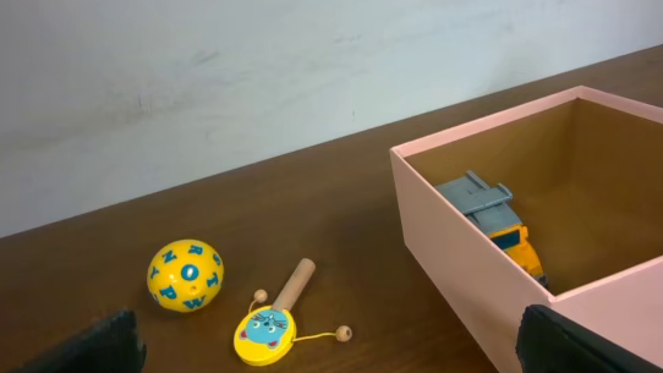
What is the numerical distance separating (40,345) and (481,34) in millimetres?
675

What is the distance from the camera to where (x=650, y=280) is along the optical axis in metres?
0.177

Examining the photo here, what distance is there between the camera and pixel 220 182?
586mm

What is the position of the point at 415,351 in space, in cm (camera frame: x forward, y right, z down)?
(27.8, 5.9, 11.6)

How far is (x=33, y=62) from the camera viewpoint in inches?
19.93

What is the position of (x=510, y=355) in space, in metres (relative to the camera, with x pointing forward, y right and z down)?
(0.226, 0.103, 0.097)

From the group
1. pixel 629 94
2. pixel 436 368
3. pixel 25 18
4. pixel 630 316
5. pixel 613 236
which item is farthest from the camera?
pixel 629 94

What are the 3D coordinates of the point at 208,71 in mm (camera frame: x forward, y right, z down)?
(552, -171, -160)

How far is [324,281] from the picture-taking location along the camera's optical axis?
0.360 meters

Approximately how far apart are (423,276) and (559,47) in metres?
0.520

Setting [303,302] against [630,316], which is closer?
[630,316]

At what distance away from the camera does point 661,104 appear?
49.8cm

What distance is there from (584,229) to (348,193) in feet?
0.810

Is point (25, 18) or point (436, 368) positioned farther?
point (25, 18)

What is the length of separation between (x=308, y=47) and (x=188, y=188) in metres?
0.273

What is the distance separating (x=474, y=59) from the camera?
24.44 inches

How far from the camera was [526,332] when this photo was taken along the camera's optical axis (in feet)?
0.302

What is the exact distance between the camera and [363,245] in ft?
1.289

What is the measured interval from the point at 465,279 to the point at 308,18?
16.87 inches

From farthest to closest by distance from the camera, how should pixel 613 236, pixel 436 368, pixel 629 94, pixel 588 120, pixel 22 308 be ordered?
pixel 629 94
pixel 22 308
pixel 588 120
pixel 613 236
pixel 436 368

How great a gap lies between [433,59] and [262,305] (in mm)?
451

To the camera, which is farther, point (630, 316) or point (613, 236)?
point (613, 236)

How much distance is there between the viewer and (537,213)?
0.368 meters
